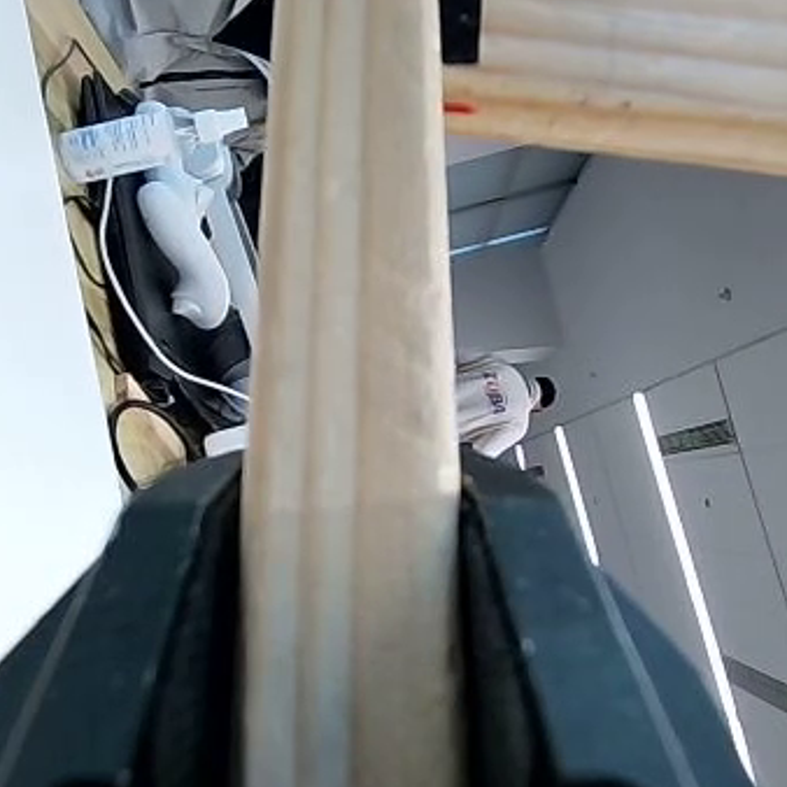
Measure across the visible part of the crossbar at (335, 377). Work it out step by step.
Physical size ≈ 2.3 cm
Opposite edges: (255, 379), (453, 375)
Size in pixels = √((453 − 255)² + (379 − 375)²) = 198 px
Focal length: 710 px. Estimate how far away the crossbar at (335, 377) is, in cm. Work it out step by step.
Distance from the camera = focal length × physical size / size in pixels = 710 × 2.3 / 198 = 8.2 cm
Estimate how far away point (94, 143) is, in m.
0.53
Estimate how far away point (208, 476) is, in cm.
8.3
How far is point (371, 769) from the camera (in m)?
0.07
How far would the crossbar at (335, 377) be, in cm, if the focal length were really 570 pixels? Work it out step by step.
Distance from the camera = focal length × physical size / size in pixels = 570 × 2.3 / 198 = 6.6 cm
